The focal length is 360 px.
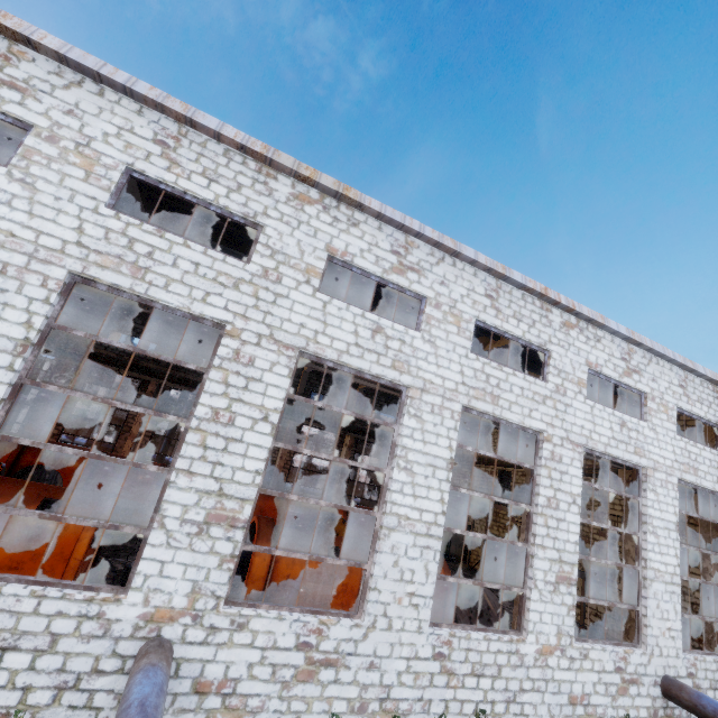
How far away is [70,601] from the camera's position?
5816 millimetres

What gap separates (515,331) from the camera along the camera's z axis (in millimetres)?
10633

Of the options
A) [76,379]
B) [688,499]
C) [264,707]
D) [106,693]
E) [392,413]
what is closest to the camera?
[106,693]

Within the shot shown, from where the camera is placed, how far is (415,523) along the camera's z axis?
27.2ft

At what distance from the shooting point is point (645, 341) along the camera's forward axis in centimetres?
1251

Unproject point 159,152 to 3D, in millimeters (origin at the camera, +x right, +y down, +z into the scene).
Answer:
(-4277, -4446, 7711)

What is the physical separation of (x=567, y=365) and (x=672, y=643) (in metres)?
8.72

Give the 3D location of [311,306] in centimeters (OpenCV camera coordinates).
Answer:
(-111, -121, 834)

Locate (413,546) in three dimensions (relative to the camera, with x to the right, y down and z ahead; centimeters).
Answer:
(124, 428, 818)

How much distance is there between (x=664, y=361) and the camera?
43.1 ft

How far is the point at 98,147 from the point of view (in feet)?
23.8

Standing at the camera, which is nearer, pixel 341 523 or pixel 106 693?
pixel 106 693

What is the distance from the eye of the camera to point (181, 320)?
26.2 feet

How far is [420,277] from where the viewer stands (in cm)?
969

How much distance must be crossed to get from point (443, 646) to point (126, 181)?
1215cm

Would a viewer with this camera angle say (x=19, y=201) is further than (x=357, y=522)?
No

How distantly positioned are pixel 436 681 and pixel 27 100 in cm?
1452

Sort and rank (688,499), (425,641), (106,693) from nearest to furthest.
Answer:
(106,693), (425,641), (688,499)

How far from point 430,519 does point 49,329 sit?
8706 millimetres

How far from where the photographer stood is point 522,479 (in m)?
22.5

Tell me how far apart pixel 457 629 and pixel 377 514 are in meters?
3.33

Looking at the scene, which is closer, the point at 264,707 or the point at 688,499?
the point at 264,707

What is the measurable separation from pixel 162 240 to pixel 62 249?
1683 mm
